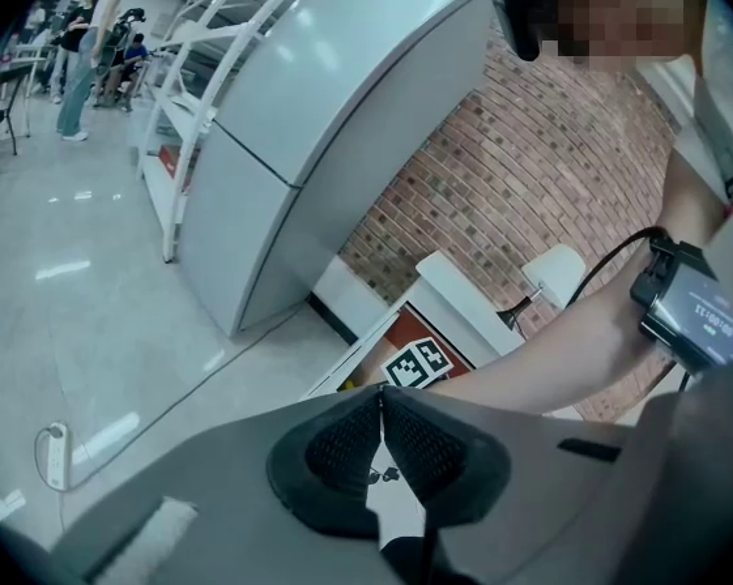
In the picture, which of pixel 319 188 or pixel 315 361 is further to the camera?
pixel 315 361

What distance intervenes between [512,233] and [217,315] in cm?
132.3

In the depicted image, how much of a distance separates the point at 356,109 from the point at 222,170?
1.465ft

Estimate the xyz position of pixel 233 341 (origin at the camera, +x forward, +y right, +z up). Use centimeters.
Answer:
(75.2, -57.3, -21.0)

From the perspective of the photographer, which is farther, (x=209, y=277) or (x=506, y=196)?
(x=506, y=196)

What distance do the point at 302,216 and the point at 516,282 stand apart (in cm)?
94.8

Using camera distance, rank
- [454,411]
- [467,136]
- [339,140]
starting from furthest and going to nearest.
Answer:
[467,136]
[339,140]
[454,411]

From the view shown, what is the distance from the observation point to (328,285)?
1.134 meters

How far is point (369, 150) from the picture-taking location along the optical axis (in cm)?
53.6

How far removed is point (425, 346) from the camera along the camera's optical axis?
0.296m

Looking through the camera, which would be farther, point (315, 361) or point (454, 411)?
point (315, 361)

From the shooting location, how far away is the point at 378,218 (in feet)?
3.174

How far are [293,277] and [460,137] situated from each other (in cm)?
100.1

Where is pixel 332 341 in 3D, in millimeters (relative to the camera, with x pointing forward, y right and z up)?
(1122, -198, -285)

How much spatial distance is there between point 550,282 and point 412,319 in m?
0.509

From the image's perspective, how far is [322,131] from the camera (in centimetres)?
35.3

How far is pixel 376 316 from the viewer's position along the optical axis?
1.084 meters

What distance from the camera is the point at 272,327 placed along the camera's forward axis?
0.933 metres

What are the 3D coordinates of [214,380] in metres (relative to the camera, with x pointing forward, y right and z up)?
(0.607, -0.569, -0.329)

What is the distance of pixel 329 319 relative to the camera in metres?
1.171

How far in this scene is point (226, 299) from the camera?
64.0cm

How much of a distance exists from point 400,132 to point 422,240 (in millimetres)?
492

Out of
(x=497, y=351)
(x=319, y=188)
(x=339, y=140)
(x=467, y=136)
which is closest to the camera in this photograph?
(x=497, y=351)
